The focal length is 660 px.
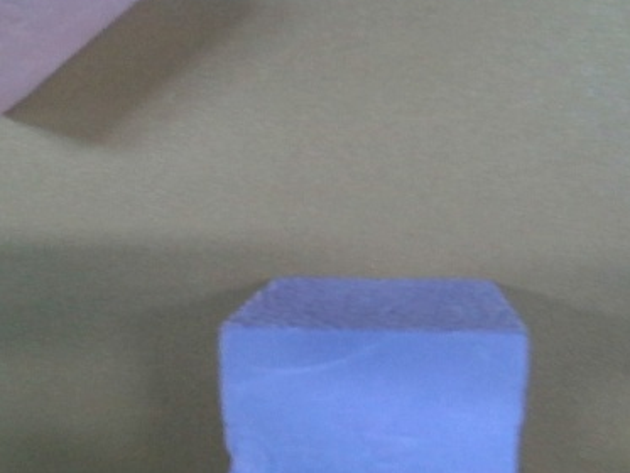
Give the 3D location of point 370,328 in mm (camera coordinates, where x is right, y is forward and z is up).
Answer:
(10, 120, -17)

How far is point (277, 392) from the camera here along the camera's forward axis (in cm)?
12.3

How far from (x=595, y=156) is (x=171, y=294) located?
4.75 inches

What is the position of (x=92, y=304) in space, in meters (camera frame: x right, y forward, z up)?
(-0.062, 0.188, -0.020)

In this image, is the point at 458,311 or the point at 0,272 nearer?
the point at 458,311

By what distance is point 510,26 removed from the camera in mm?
168

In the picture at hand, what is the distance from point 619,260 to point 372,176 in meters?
0.069

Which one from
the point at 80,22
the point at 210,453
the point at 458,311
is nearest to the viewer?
the point at 458,311

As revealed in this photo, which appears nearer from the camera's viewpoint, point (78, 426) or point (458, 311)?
point (458, 311)

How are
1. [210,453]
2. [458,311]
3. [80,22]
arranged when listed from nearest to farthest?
[458,311]
[80,22]
[210,453]

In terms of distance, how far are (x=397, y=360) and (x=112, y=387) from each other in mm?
104

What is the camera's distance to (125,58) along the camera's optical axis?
0.182 meters

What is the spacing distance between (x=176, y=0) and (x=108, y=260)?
0.073 metres

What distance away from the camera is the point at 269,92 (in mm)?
178

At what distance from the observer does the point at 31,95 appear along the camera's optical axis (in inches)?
7.32

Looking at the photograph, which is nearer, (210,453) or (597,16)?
(597,16)

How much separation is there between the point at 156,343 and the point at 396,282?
7.0 centimetres

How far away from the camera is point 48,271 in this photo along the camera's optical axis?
0.189 m

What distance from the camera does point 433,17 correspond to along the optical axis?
171 mm

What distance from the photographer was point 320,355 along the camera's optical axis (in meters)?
0.120

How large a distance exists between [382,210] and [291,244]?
0.026m

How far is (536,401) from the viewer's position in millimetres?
173

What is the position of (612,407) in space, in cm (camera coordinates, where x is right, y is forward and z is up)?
(8.1, 17.0, -4.7)
